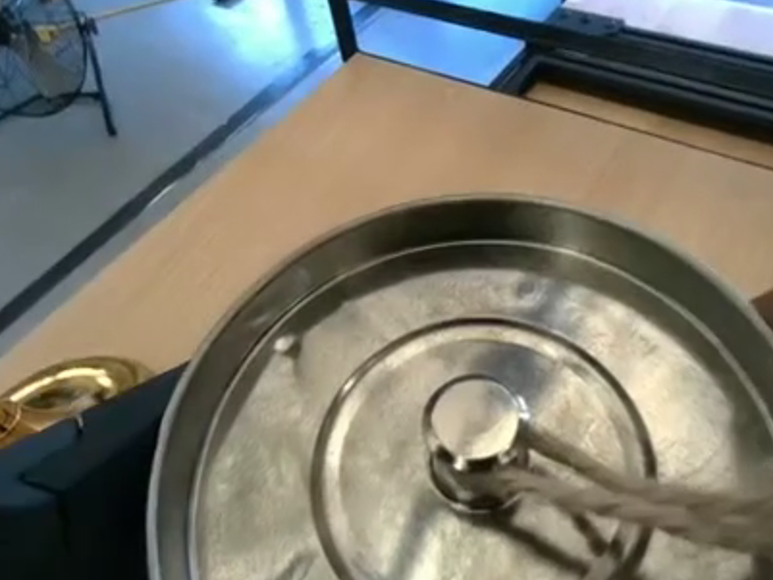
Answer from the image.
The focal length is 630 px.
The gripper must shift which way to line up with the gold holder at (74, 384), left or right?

That's left.

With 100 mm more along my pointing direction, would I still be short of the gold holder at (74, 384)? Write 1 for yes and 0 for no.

0

